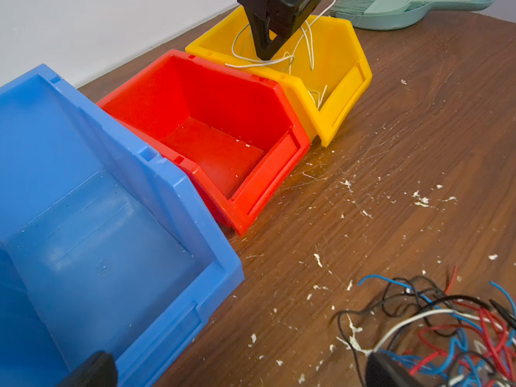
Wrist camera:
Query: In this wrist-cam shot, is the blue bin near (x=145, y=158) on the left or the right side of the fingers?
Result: Left.
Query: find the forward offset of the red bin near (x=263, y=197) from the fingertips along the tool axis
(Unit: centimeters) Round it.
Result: 15 cm.
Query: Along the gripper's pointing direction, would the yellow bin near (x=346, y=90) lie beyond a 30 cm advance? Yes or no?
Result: No.
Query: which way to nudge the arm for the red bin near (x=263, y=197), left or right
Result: Right.
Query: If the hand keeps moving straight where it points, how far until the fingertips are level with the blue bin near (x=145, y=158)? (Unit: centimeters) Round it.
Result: 10 cm.
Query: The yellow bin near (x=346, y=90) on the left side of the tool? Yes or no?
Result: No.
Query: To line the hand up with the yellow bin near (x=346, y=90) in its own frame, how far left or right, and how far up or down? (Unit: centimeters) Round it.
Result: 12 cm to the right, then 7 cm up.
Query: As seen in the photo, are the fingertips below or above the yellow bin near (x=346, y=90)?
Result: Below.
